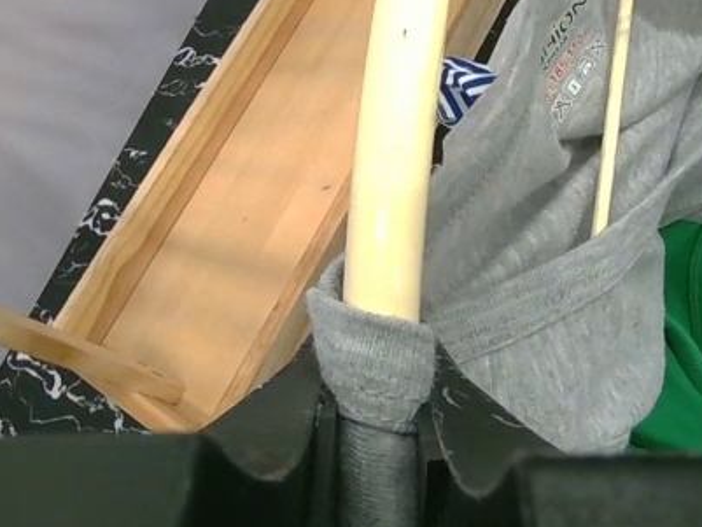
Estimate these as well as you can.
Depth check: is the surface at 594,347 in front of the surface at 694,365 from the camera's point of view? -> Yes.
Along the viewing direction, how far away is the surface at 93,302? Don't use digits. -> Sixty-four centimetres.
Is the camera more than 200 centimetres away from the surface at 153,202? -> No.
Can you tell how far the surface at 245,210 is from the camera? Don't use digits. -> Sixty-four centimetres.
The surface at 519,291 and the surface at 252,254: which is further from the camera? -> The surface at 252,254.
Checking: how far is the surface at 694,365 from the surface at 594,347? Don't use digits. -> Eleven centimetres.
